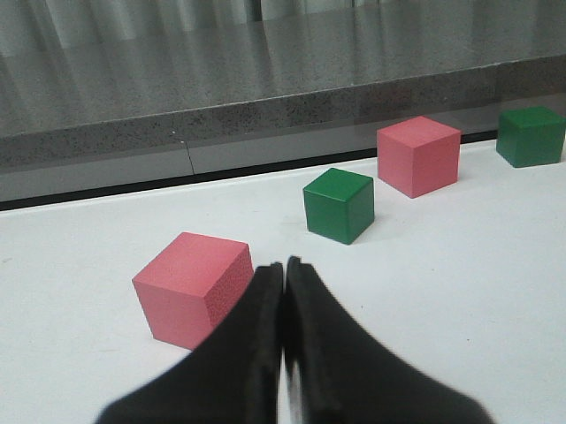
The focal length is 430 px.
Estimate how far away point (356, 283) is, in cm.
35.7
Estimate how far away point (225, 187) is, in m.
0.531
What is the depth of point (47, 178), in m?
0.538
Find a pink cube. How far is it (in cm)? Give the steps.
Pixel: (417, 147)
Endpoints: (378, 157), (458, 157)
Apparent size = 458 - 378 = 80 px
Actual size ≈ 8.2 cm
Distance from the camera = focal length × actual size / apparent size = 430 × 8.2 / 80 = 44.1 cm
